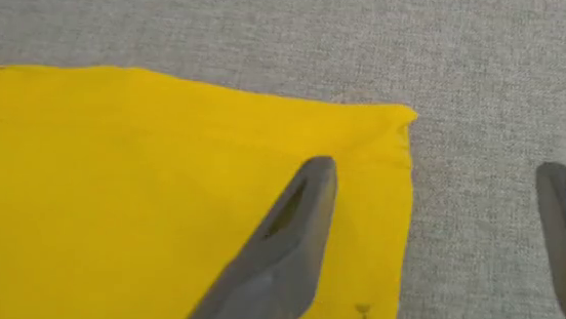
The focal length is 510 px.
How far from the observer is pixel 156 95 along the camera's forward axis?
160mm

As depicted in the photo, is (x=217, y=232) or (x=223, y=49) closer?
(x=217, y=232)

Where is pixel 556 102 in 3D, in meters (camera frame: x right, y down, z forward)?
(0.082, -0.017, 0.140)

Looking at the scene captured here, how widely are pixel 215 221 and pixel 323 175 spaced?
0.050 meters

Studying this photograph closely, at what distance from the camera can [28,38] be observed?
177 millimetres

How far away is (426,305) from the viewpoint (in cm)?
13.1

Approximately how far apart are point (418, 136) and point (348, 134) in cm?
2.1

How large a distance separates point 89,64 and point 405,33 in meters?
0.096

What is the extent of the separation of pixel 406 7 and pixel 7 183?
0.125m

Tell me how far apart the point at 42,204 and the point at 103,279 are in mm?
28

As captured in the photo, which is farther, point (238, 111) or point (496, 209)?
point (238, 111)

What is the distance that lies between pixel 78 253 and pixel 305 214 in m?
0.080

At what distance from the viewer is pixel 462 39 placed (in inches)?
6.02

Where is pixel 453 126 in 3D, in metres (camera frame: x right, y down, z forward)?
(0.050, -0.009, 0.144)

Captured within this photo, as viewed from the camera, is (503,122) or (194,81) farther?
(194,81)

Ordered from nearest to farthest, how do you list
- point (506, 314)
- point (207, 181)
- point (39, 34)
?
point (506, 314) < point (207, 181) < point (39, 34)

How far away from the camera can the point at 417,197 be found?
0.139 m

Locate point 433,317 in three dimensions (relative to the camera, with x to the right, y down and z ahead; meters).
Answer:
(0.039, 0.041, 0.129)

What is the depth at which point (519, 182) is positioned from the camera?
13.5 cm

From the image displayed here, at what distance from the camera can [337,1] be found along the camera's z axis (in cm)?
16.5

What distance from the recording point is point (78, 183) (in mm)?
156

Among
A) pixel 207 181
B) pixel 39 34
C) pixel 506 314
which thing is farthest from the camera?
pixel 39 34

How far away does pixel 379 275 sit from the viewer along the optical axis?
13.2cm
